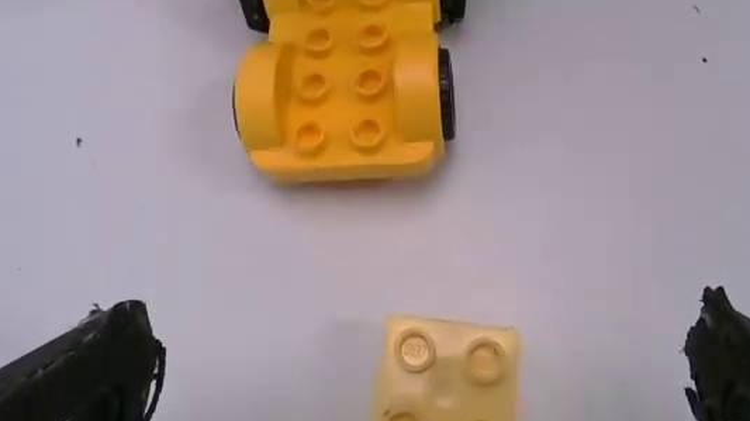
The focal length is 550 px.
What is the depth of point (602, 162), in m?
0.166
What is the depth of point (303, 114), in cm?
15.4
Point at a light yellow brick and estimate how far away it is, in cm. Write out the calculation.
Location: (446, 392)
Opposite edges: (374, 390), (517, 401)
Size in pixels = sqrt((517 - 374)^2 + (401 - 390)^2) = 143 px
Real size ≈ 3.3 cm
Depth = focal length * real size / size in pixels = 550 * 3.3 / 143 = 12.7 cm
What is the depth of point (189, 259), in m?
0.161
